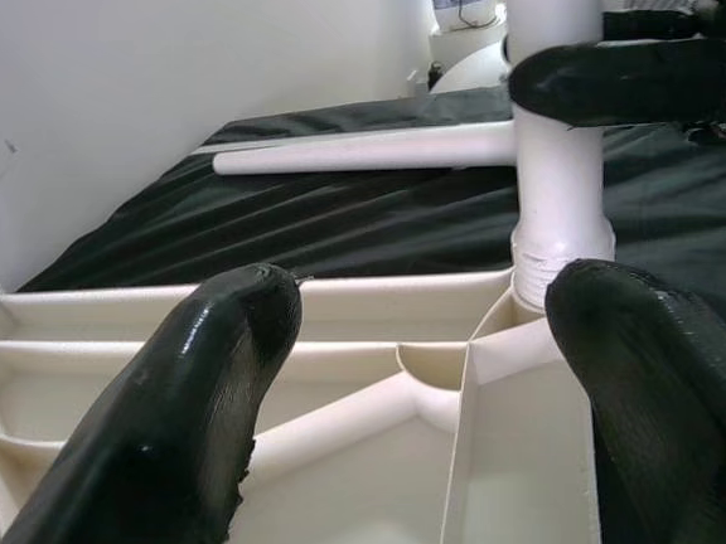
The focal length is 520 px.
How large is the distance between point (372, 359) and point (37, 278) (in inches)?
17.48

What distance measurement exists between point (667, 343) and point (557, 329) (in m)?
0.032

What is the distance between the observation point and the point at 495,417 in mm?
247

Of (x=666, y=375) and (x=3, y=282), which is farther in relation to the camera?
(x=3, y=282)

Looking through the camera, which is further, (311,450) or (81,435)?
(311,450)

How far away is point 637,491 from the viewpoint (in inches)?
2.79

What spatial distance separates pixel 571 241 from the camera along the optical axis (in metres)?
0.263

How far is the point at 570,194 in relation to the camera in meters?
0.250

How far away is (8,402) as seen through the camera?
403 millimetres

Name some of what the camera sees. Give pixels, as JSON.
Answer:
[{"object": "loose white leg", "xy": [364, 151]}]

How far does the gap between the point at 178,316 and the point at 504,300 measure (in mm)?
237

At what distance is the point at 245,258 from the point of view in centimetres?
51.2

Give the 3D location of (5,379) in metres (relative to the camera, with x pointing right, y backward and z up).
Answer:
(-0.297, -0.426, -0.089)

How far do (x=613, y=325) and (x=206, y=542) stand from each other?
0.066 metres

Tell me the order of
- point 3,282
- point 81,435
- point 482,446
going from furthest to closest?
1. point 3,282
2. point 482,446
3. point 81,435

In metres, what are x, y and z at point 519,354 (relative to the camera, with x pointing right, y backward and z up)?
(0.081, -0.258, -0.043)

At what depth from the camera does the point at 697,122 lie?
0.191 metres

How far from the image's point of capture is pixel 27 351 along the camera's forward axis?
414 mm
